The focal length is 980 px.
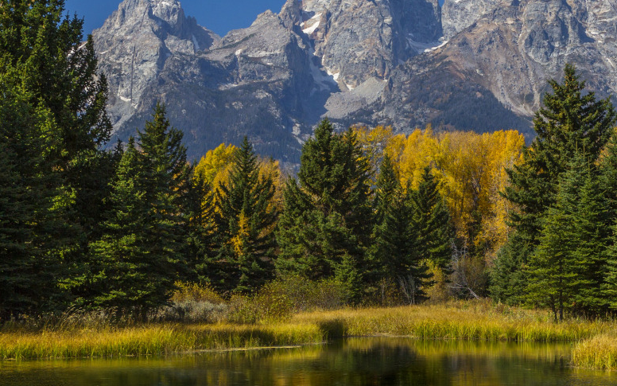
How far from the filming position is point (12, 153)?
39.9 m

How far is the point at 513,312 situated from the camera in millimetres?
58475

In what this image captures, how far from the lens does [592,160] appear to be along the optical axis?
225 ft

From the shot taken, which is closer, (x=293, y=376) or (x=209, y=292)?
(x=293, y=376)

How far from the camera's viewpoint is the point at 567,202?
55.9m

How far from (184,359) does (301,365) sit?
4.67 m

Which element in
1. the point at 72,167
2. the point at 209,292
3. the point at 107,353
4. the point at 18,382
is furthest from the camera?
the point at 209,292

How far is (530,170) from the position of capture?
235ft

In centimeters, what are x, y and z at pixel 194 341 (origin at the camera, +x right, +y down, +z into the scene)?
(-466, 624, 4180)

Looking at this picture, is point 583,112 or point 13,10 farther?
point 583,112

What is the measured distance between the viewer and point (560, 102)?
71.1m

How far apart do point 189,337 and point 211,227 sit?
3883cm

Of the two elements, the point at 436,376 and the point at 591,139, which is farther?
the point at 591,139

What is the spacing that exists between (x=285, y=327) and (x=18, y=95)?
15.9m

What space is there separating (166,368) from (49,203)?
11358 millimetres

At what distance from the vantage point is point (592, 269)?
172 feet

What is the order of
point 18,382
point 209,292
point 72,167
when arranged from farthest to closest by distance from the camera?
point 209,292, point 72,167, point 18,382

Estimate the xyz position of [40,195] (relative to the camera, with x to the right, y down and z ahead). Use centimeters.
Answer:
(-1049, 17, 4131)

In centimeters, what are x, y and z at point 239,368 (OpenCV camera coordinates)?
(-231, 604, 3419)

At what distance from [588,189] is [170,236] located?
75.7 ft

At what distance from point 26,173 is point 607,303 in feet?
94.0

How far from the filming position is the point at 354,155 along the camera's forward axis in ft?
262

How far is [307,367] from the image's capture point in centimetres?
3532
